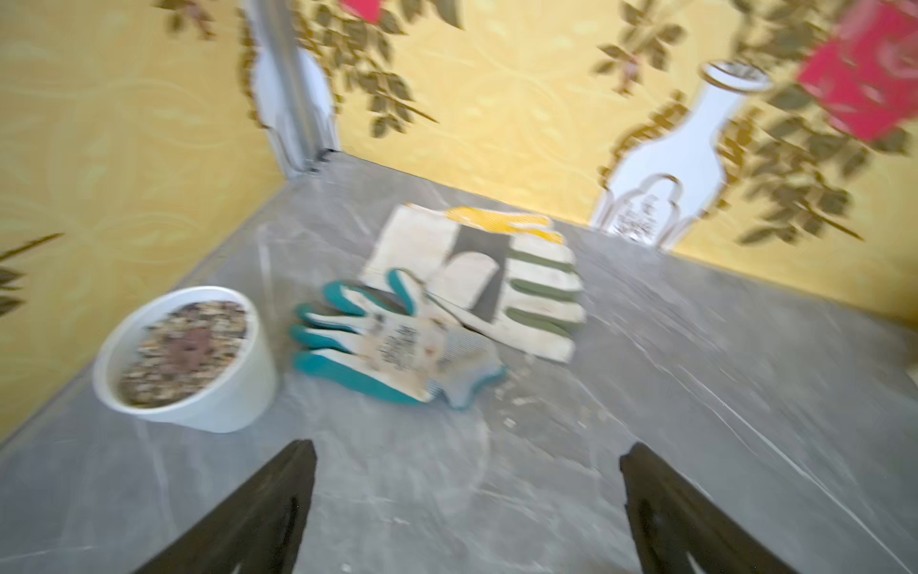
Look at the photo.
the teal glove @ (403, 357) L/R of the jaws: left
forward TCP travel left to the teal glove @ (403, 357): 0.184 m
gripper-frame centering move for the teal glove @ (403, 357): left by 0.056 m / down by 0.117 m
